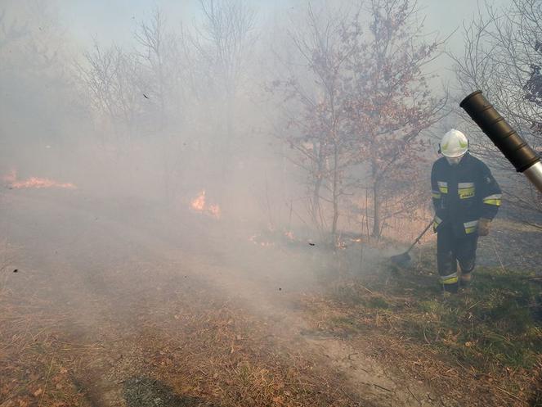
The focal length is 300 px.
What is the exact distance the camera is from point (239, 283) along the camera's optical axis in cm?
637

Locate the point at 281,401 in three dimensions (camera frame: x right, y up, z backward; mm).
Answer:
(101, -1893, -2861)

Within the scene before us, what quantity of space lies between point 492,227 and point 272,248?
22.7ft

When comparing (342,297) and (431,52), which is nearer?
(342,297)

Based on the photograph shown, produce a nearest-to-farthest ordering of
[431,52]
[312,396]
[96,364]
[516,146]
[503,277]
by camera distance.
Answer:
[516,146] → [312,396] → [96,364] → [503,277] → [431,52]

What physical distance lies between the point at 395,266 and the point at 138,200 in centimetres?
1422

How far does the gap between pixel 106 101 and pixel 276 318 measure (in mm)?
16729

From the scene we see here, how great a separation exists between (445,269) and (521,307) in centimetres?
107

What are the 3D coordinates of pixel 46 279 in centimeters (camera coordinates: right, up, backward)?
(-466, -158, -619)

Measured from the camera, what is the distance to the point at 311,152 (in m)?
11.2

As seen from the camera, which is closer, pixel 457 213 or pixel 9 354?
pixel 9 354

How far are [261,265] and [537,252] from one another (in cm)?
682

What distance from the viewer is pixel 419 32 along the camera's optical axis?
32.0 feet

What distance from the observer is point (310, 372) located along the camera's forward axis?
3.31 meters

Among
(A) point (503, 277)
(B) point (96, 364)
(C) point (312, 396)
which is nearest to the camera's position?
(C) point (312, 396)

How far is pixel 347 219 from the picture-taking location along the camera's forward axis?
46.7 feet

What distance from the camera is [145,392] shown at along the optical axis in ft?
9.93

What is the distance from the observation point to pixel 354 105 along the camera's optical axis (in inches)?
342

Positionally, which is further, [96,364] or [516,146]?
[96,364]

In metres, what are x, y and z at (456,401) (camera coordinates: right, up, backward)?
(1.78, -1.90, -2.88)

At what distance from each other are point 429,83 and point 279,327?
3411 cm

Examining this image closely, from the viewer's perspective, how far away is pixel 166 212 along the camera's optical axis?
47.4ft

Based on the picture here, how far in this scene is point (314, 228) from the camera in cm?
1189
